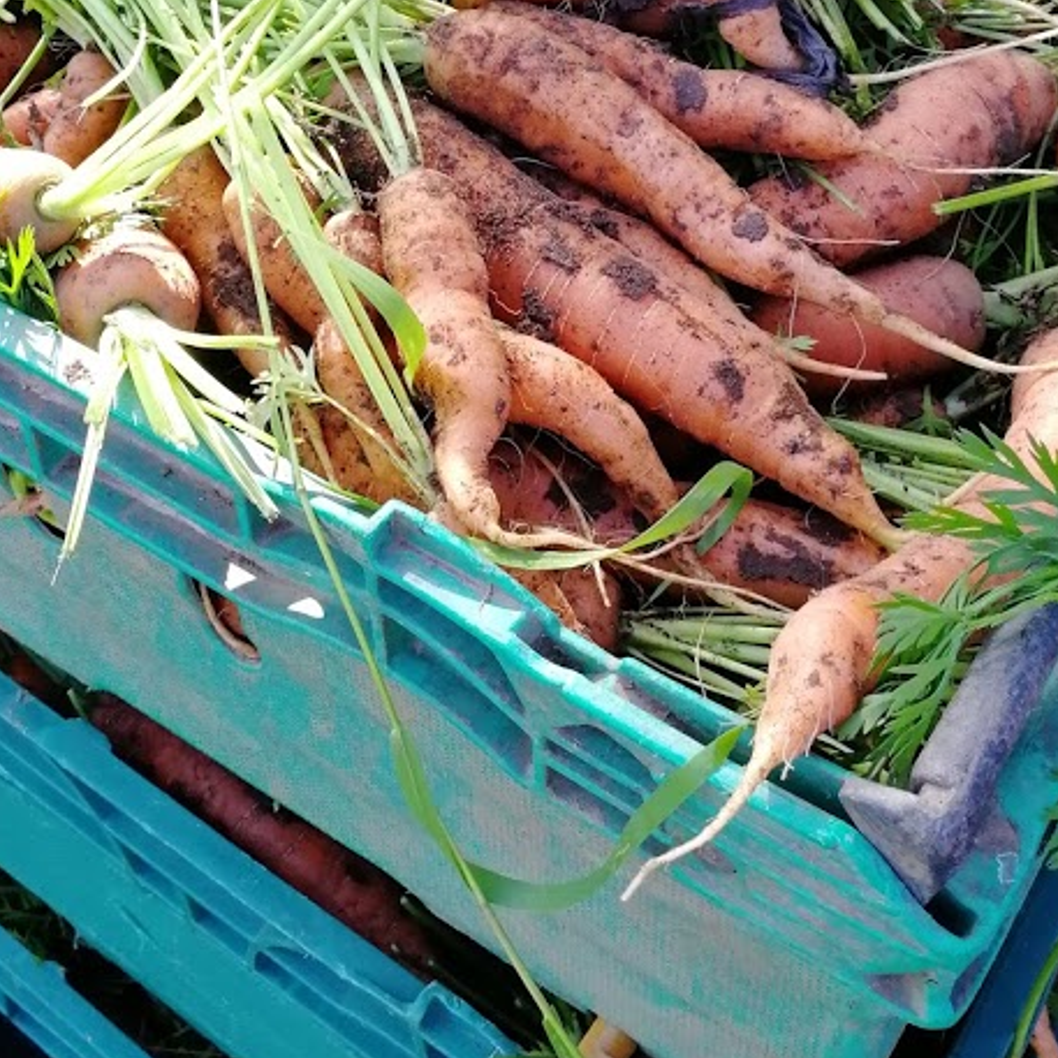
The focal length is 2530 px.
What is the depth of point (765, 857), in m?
0.610
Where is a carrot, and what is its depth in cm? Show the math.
Pixel: (633, 158)
Opposite edges: (434, 24), (980, 362)
Size in pixels = √((980 − 434)² + (362 − 24)²) = 642 px
Actual size ≈ 21.0 cm
Distance from the camera = focal length × actual size / size in pixels = 2530 × 21.0 / 642 = 82.8 cm
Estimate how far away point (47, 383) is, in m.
0.724
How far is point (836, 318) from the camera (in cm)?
79.8
